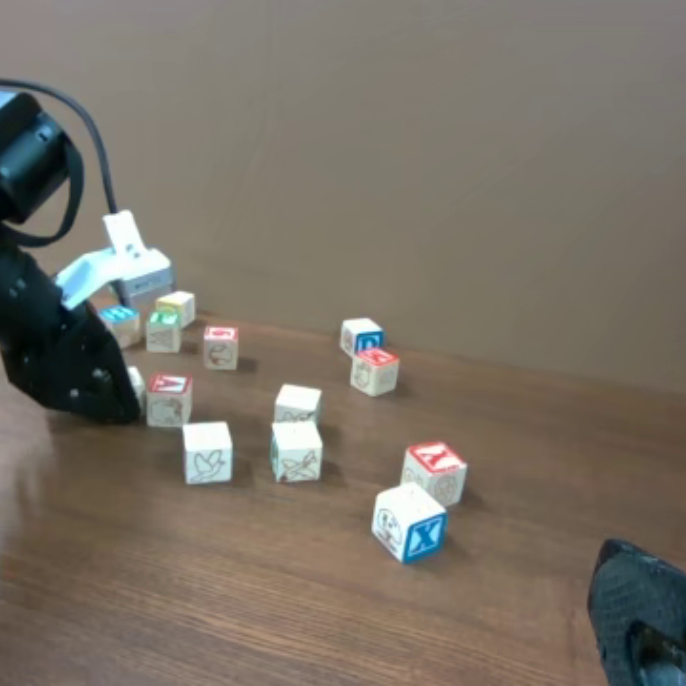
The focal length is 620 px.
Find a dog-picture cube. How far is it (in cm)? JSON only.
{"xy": [437, 469], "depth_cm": 39.2}
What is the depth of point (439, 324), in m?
0.621
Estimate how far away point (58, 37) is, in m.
0.605
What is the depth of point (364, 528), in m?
0.384
